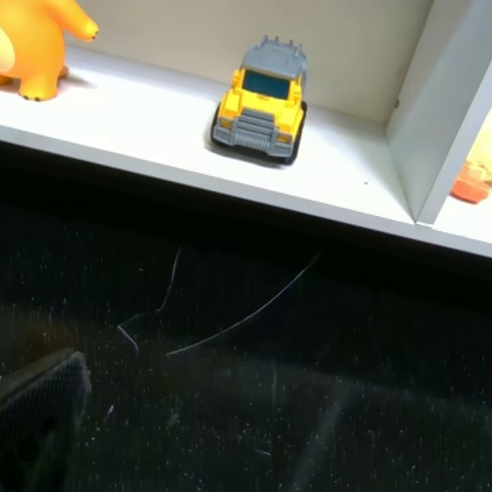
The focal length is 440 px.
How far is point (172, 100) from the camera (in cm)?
38.4
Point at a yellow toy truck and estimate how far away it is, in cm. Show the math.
Position in the image: (263, 107)
Edge pixels: (252, 150), (283, 42)
Span in the image = sqrt((283 - 252)^2 + (150 - 42)^2) = 112 px
Physical span ≈ 7.6 cm
Distance from the camera = focal length * physical span / span in the image = 440 * 7.6 / 112 = 29.9 cm
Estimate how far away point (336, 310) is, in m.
0.354
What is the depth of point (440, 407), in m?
0.297
